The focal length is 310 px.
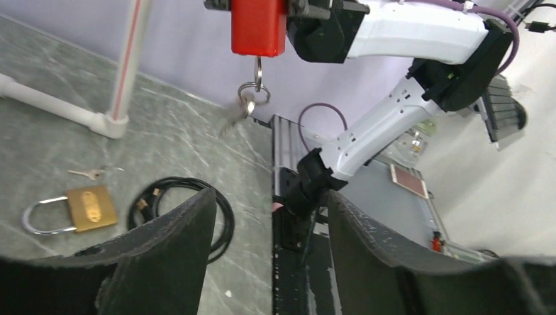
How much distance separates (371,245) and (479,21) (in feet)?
1.284

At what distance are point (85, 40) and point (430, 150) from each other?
104.8 cm

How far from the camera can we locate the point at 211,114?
70.9cm

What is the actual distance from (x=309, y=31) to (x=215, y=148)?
0.416 metres

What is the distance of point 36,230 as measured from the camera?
38.2 centimetres

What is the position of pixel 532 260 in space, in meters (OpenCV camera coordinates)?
(0.028, 0.012, 0.033)

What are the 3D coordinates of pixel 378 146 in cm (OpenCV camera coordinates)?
(16.4, -1.8, 49.7)

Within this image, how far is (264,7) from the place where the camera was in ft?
0.332

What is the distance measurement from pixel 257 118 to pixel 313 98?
156 millimetres

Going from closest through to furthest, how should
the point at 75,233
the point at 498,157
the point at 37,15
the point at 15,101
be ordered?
the point at 75,233, the point at 15,101, the point at 37,15, the point at 498,157

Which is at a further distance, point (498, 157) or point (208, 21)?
point (498, 157)

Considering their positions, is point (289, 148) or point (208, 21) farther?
point (289, 148)

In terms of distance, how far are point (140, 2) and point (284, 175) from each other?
433 millimetres

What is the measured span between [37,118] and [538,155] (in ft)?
5.525

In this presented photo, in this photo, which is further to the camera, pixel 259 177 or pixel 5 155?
pixel 259 177

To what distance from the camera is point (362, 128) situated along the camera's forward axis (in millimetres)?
497

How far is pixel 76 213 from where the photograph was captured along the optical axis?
1.349 ft

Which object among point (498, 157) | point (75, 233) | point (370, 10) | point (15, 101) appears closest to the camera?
point (370, 10)

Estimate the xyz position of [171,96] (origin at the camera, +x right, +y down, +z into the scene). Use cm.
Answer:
(-23.5, -13.5, 68.0)

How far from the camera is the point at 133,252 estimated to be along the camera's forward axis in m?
0.075

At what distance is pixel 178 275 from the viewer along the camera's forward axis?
9.4 cm

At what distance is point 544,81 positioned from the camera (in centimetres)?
101.1

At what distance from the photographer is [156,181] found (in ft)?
1.679
